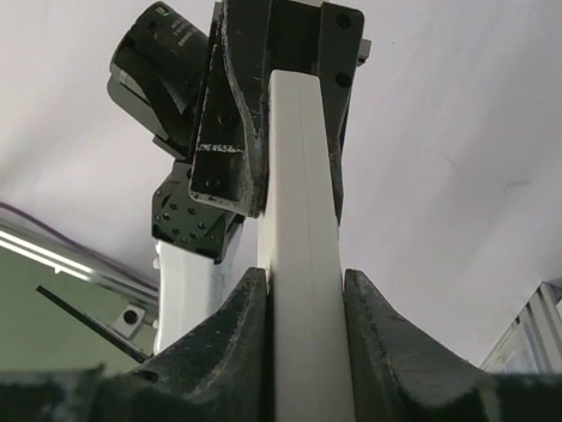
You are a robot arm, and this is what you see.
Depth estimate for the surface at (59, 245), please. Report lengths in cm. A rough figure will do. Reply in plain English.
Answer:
From the viewpoint of this photo, the surface at (59, 245) is 91 centimeters away.
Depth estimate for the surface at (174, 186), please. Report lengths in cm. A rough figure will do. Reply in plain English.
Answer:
From the viewpoint of this photo, the surface at (174, 186) is 36 centimeters away.
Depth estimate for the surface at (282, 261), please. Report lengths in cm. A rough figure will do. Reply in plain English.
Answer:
From the viewpoint of this photo, the surface at (282, 261) is 14 centimeters away.
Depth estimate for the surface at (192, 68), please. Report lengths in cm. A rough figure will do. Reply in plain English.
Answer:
From the viewpoint of this photo, the surface at (192, 68) is 32 centimeters away.
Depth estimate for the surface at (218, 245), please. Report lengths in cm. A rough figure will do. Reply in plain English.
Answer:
From the viewpoint of this photo, the surface at (218, 245) is 38 centimeters away.
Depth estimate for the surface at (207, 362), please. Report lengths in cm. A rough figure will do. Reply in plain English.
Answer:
From the viewpoint of this photo, the surface at (207, 362) is 8 centimeters away.
